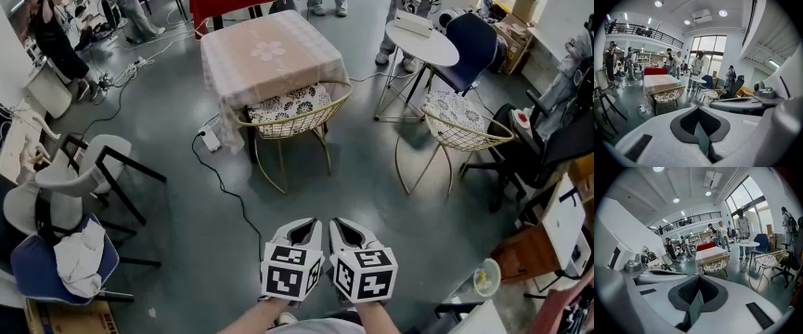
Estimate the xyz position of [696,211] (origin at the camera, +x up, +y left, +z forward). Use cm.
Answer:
(402.4, 29.1, 431.0)

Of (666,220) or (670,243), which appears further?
(666,220)

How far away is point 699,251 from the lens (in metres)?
1.388

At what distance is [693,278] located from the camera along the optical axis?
0.085m

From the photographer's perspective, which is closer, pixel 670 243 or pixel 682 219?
pixel 670 243

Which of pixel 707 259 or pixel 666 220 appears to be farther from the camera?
pixel 666 220

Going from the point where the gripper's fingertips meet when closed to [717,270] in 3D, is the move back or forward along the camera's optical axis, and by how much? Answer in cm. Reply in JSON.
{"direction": "forward", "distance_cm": 59.3}

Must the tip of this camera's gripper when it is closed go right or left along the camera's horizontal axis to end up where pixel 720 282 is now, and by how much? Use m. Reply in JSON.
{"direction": "right", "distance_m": 0.040}

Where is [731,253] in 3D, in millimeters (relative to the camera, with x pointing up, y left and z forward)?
(-144, -1534, 2160)

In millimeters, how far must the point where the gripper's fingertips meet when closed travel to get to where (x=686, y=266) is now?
2355

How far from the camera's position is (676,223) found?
447.1 cm

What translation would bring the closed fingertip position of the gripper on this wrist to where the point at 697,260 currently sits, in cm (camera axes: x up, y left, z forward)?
(-13.4, 2.6, 75.6)

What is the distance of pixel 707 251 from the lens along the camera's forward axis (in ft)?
3.717

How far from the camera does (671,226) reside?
4.531m

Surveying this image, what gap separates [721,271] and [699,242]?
398.4 cm

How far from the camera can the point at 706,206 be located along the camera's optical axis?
4.159 meters

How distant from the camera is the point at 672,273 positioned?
0.374 ft

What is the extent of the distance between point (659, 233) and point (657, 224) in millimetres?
1132

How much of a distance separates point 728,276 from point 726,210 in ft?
18.583

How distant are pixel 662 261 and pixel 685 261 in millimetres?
1292

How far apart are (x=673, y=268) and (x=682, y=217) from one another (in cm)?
522.9

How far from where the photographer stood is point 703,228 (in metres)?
5.074

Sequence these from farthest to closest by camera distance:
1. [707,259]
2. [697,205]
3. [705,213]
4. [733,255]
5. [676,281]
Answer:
[705,213]
[697,205]
[733,255]
[707,259]
[676,281]

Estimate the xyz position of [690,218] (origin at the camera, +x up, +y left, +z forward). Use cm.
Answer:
(337.9, 89.8, 450.0)

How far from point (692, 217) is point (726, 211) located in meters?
3.458

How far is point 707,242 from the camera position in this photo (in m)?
2.098

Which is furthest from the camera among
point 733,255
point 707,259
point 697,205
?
point 697,205
